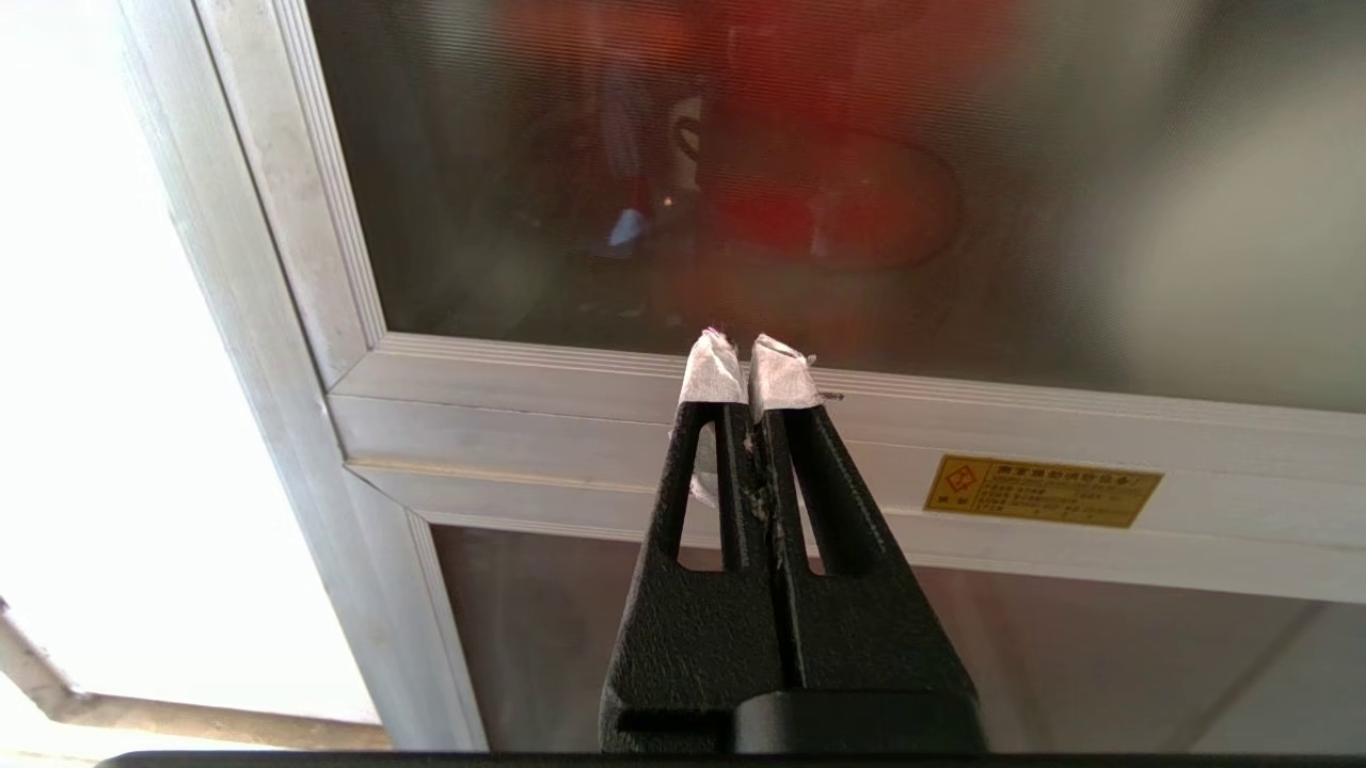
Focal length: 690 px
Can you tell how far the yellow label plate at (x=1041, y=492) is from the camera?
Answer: about 29.4 cm
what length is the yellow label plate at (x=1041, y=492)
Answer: about 9.1 cm
